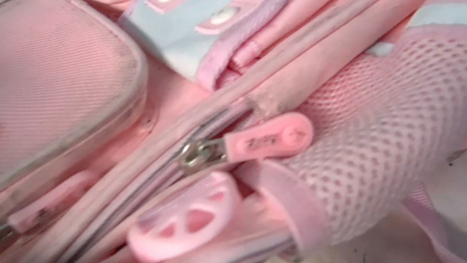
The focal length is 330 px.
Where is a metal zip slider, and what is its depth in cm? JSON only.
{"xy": [282, 136], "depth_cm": 8.8}
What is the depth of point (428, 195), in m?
0.154
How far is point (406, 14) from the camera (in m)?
0.117
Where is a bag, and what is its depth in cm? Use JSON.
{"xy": [259, 31], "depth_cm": 11.7}
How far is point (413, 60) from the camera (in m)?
0.087
